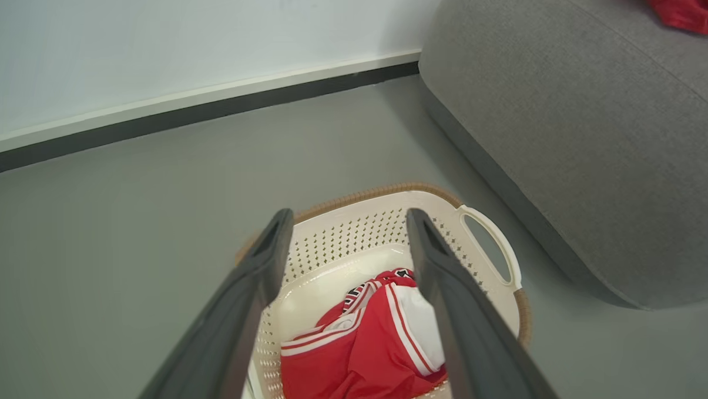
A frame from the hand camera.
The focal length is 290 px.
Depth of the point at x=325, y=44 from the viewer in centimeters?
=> approx. 56 cm
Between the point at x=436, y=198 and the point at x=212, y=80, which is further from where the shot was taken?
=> the point at x=212, y=80
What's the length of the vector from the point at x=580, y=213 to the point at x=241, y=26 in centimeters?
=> approx. 58 cm
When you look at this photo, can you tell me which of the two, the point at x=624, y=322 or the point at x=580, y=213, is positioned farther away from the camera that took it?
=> the point at x=624, y=322
